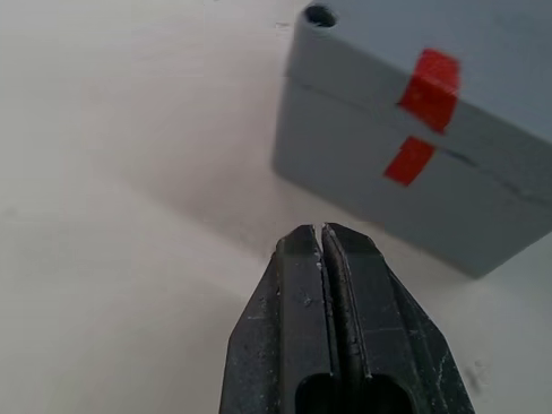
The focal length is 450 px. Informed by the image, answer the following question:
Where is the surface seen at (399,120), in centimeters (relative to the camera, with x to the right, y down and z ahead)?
(2.9, -2.0, 10.4)

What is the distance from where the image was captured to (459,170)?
10.6 cm

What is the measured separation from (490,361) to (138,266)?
0.324 feet

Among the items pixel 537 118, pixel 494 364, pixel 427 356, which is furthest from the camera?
pixel 494 364

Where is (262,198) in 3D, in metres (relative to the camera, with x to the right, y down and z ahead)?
(-0.004, -0.003, 0.136)

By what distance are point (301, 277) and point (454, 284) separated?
0.251 ft

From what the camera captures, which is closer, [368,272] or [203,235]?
[368,272]

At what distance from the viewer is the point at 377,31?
98 millimetres

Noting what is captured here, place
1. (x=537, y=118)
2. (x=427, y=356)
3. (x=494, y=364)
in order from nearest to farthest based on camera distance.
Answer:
(x=427, y=356)
(x=537, y=118)
(x=494, y=364)

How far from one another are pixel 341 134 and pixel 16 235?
0.09m

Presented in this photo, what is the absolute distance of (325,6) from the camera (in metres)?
0.10

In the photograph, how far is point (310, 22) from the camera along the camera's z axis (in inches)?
3.93

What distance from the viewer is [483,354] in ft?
0.40

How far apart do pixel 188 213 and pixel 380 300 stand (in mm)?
76

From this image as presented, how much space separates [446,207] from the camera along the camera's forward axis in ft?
0.39

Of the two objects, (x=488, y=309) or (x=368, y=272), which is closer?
(x=368, y=272)

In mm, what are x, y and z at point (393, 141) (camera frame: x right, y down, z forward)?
(29, -16, 109)

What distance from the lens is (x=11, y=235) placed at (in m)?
0.12

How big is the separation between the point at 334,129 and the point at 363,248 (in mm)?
44

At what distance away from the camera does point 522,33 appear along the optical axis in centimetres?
10.6

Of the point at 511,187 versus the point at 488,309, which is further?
the point at 488,309

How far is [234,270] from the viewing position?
12.3 centimetres
